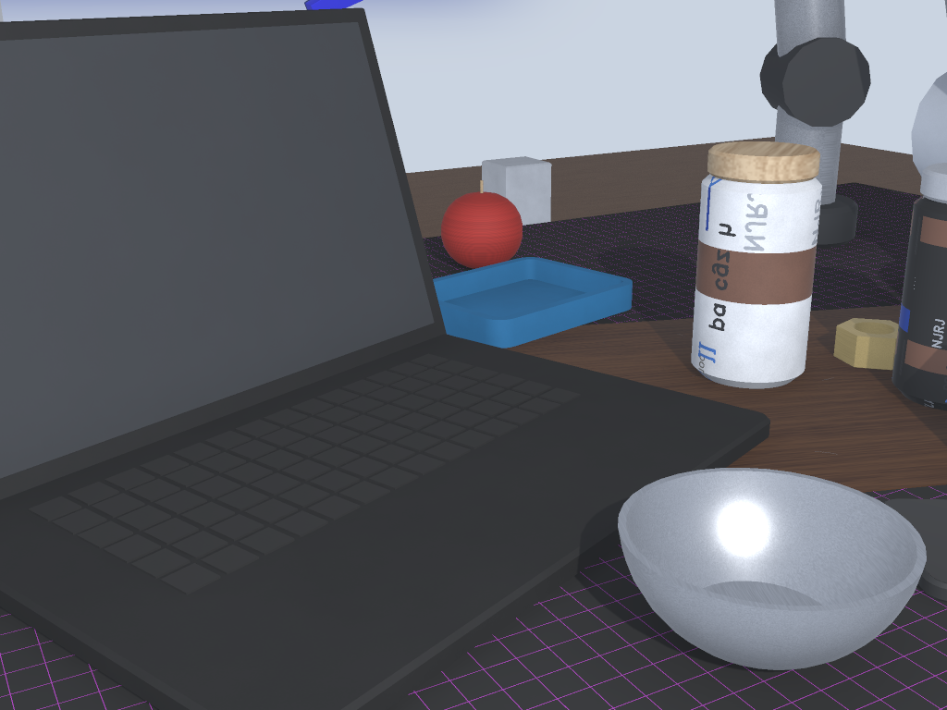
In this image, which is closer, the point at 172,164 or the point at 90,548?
the point at 90,548

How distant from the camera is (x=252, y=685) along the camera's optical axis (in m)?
0.361

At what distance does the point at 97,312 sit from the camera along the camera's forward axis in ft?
1.751

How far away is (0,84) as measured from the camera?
50.9 centimetres

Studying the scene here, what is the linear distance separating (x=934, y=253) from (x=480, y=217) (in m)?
0.382

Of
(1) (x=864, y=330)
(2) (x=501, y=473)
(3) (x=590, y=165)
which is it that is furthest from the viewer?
(3) (x=590, y=165)

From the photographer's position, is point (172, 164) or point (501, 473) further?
point (172, 164)

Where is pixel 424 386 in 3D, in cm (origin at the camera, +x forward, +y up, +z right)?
(62.0, -1.8, -2.8)

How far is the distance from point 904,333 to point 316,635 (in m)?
0.392

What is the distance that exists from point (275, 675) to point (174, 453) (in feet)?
0.642

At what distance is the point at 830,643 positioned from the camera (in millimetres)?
358

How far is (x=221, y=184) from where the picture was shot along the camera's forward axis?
594mm

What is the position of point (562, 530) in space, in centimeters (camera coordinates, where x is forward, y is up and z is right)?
(46.0, -7.3, 3.7)

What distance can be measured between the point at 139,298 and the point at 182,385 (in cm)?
5.0

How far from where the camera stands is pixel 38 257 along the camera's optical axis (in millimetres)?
514

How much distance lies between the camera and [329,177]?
0.652 meters

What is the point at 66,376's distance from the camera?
51.9 cm
